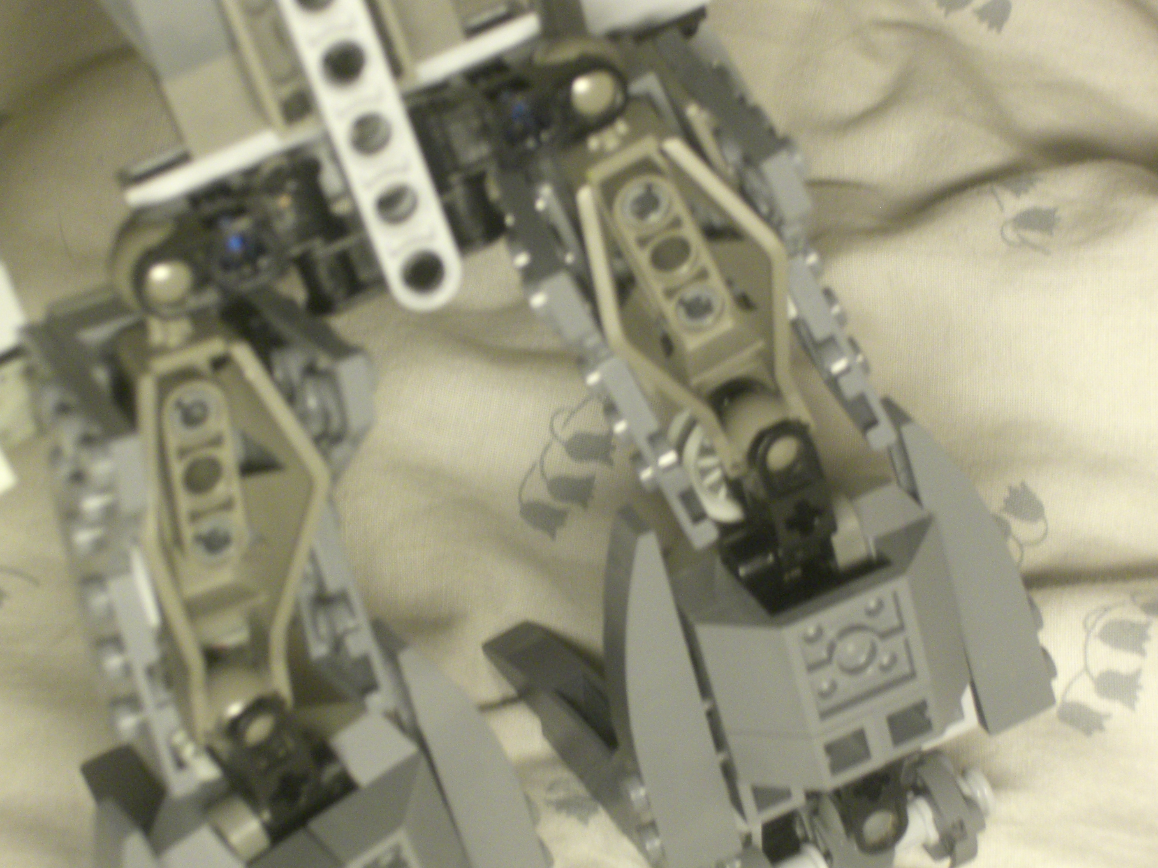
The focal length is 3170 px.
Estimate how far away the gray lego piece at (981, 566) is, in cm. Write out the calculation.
Edges: (889, 401), (991, 732)
Real size ≈ 4.3 cm
Apparent size = √((991 - 889)² + (732 - 401)²) = 346 px
Depth = focal length × real size / apparent size = 3170 × 4.3 / 346 = 39.4 cm
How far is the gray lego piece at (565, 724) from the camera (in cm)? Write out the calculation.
Edges: (501, 633), (658, 850)
Real size ≈ 3.3 cm
Apparent size = √((658 - 501)² + (850 - 633)²) = 268 px
Depth = focal length × real size / apparent size = 3170 × 3.3 / 268 = 39.0 cm
